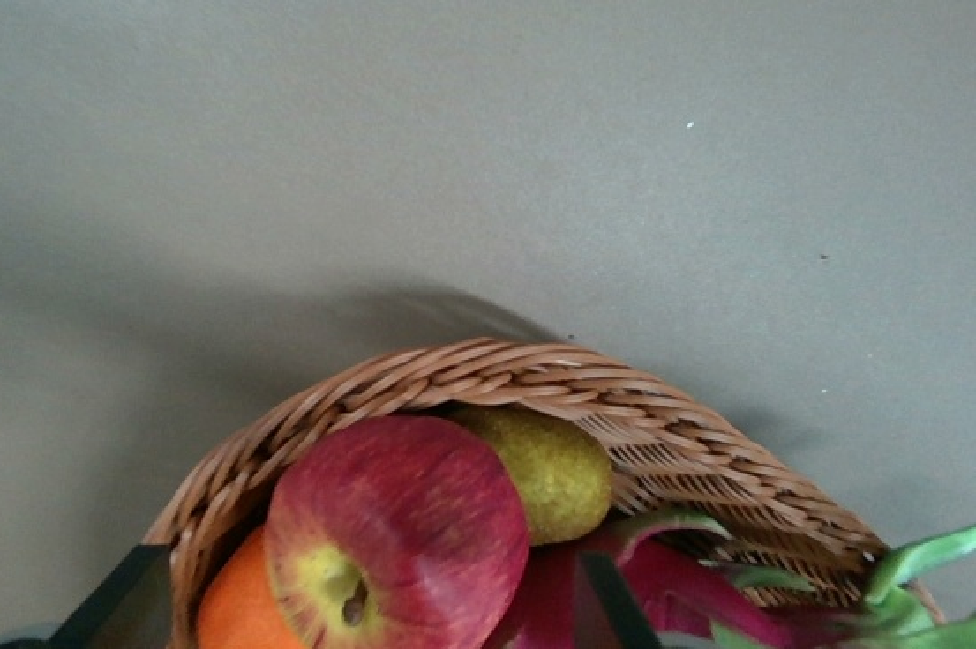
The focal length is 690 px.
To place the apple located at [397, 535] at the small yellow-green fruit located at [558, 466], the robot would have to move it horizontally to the right in the image.
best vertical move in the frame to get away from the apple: down
